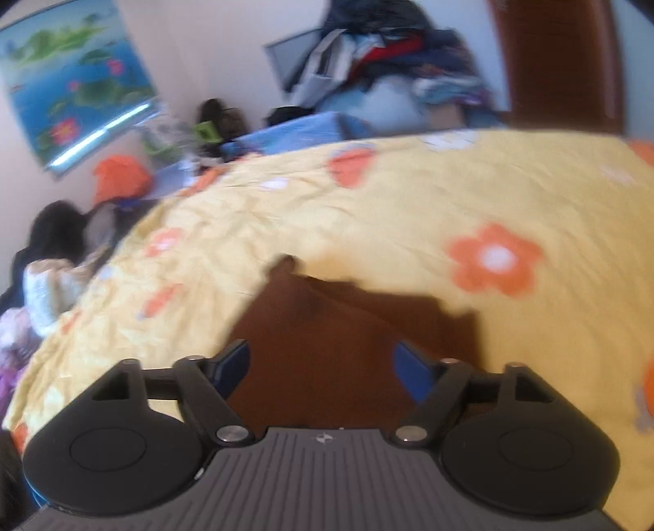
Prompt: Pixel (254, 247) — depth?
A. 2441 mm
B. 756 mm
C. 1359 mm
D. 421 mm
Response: D

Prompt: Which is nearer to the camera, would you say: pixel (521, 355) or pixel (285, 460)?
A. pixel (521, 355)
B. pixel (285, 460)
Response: B

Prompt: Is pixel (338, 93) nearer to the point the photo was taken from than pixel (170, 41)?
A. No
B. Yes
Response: B

